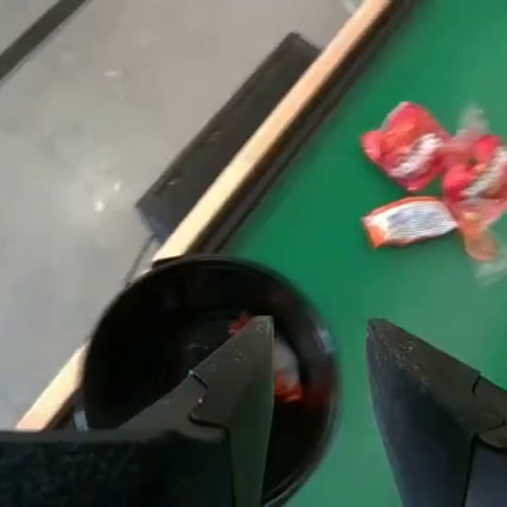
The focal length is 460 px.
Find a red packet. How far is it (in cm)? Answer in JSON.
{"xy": [403, 147], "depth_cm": 40.8}
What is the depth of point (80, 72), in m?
1.380
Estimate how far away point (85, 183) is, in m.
1.287
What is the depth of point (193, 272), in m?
0.289
